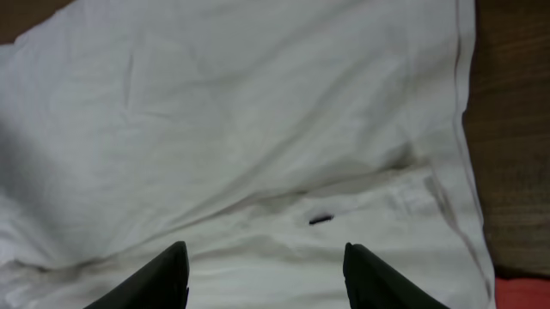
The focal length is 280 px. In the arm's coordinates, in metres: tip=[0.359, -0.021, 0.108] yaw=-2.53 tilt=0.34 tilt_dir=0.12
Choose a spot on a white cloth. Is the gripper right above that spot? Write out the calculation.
White cloth: at (195, 107)
Spot straight below the gripper: (322, 159)
Offset right in the picture: about -0.106 m
Offset up in the picture: about 0.034 m
Picture right, in the arm's axes = (cos(yaw), sin(yaw)) = (cos(-2.53), sin(-2.53)) = (-0.819, -0.574)
Picture up, in the arm's axes = (-sin(yaw), cos(yaw)) = (0.574, -0.819)
Move = offset right * picture right + offset up * picture up = -0.106 * (-0.819, -0.574) + 0.034 * (0.574, -0.819) = (0.106, 0.033) m
New position = tip + move = (0.359, -0.021) + (0.106, 0.033) = (0.465, 0.012) m
Distance to move = sqrt(0.106^2 + 0.033^2) = 0.111 m
Lined up (within 0.02 m)? 0.111 >= 0.02, so no
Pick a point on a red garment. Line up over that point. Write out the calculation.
Red garment: at (522, 293)
Spot straight below the gripper: (322, 159)
Offset right in the picture: about 0.135 m
Offset up in the picture: about -0.076 m
Picture right, in the arm's axes = (cos(yaw), sin(yaw)) = (cos(-2.53), sin(-2.53)) = (-0.819, -0.574)
Picture up, in the arm's axes = (-sin(yaw), cos(yaw)) = (0.574, -0.819)
Move = offset right * picture right + offset up * picture up = 0.135 * (-0.819, -0.574) + (-0.076) * (0.574, -0.819) = (-0.154, -0.015) m
New position = tip + move = (0.359, -0.021) + (-0.154, -0.015) = (0.205, -0.036) m
Distance to move = sqrt((-0.154)^2 + (-0.015)^2) = 0.155 m
Already lined up (within 0.02 m)? 0.155 >= 0.02, so no
